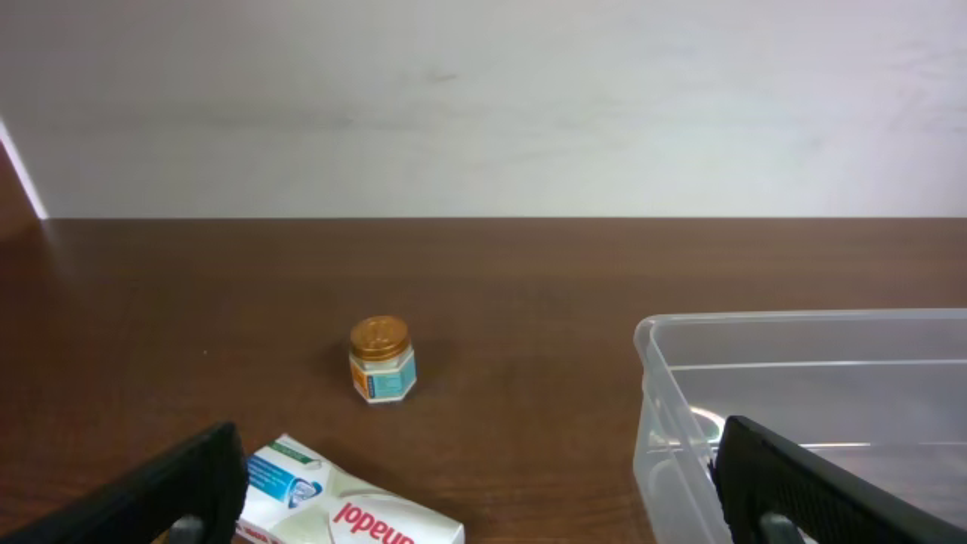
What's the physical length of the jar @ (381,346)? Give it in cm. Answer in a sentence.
End to end, the jar @ (381,346) spans about 5.8cm.
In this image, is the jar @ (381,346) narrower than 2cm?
no
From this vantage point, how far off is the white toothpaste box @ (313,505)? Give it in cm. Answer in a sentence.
The estimated depth of the white toothpaste box @ (313,505) from the camera is 23.9cm.
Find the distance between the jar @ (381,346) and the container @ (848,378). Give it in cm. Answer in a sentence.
The real-world distance between the jar @ (381,346) and the container @ (848,378) is approximately 28.8cm.
